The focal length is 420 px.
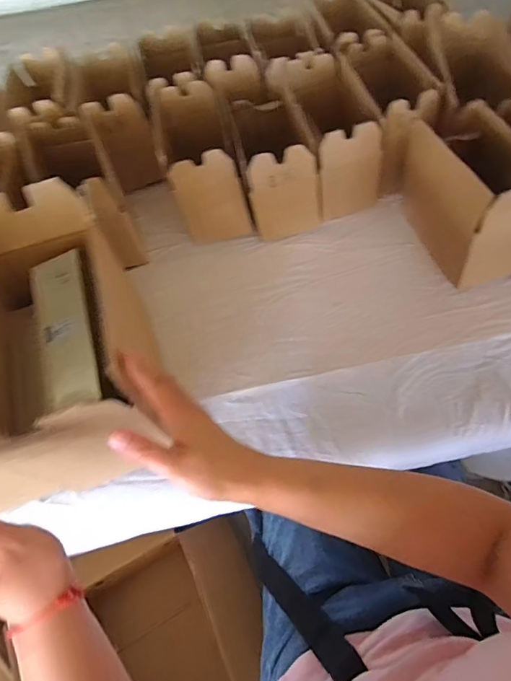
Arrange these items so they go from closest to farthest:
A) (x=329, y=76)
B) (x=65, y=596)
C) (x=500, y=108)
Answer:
(x=65, y=596)
(x=500, y=108)
(x=329, y=76)

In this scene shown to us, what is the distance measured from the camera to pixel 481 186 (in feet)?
1.425

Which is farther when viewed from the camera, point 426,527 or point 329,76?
point 329,76

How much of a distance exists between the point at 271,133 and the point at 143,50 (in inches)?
12.81

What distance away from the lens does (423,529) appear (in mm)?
348

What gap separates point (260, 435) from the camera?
1.755 ft

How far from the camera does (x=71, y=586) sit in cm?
33.1

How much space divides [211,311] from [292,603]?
396mm

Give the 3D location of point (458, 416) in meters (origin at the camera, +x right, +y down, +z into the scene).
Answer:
(0.250, 0.092, 0.510)

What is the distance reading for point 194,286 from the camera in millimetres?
674

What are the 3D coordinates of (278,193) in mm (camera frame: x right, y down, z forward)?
(35, -212, 585)

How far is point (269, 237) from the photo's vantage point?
2.190 feet

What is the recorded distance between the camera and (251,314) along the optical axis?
2.101 feet

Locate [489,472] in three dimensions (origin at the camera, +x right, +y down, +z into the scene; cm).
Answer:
(59.4, 33.0, 105.6)

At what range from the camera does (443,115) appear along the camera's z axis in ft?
1.841

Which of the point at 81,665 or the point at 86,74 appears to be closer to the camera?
the point at 81,665

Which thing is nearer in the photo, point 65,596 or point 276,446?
point 65,596

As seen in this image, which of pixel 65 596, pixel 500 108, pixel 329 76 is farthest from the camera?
pixel 329 76

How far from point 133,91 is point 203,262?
11.63 inches

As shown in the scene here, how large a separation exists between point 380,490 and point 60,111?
70.1cm

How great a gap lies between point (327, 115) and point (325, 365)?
1.408 ft

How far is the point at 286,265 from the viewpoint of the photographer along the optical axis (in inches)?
25.90

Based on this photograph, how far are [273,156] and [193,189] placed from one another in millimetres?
125
